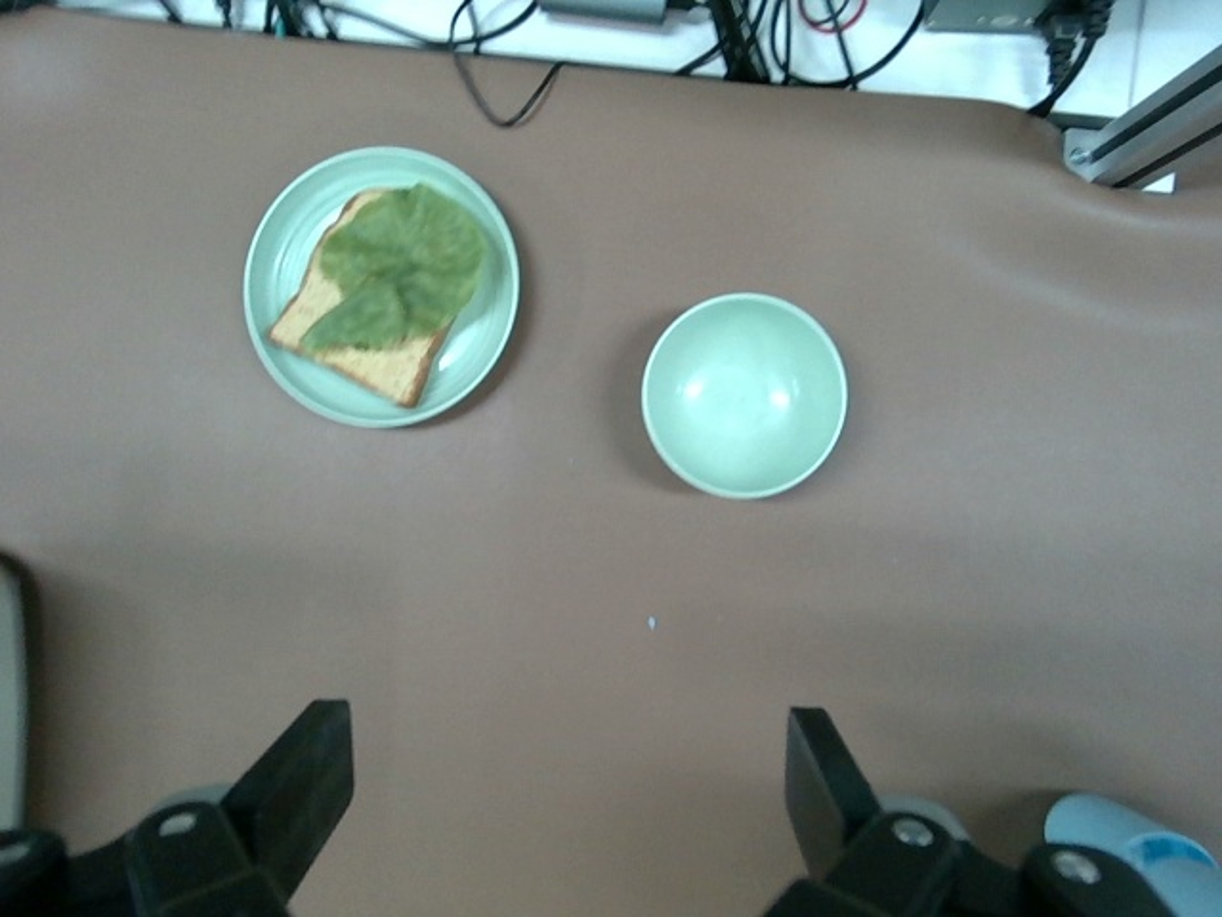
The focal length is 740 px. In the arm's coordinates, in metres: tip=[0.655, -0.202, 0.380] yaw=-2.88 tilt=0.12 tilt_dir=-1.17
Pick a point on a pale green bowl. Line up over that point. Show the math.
Pale green bowl: at (745, 390)
Going straight down, the gripper lands at: (614, 569)
Error right in the picture ≈ 0.097 m
Error up in the picture ≈ 0.128 m
Picture right, in the arm's axes = (cos(yaw), sin(yaw)) = (cos(-2.88), sin(-2.88)) = (-0.966, -0.259)
Picture up, in the arm's axes = (-sin(yaw), cos(yaw)) = (0.259, -0.966)
Move = error right × picture right + error up × picture up = 0.097 × (-0.966, -0.259) + 0.128 × (0.259, -0.966) = (-0.061, -0.149) m
Target = tip + move = (0.655, -0.202) + (-0.061, -0.149) = (0.594, -0.351) m
Length of the move = √((-0.061)² + (-0.149)²) = 0.161 m
Lined up before the move (within 0.02 m)? 0.161 ≥ 0.02, so no
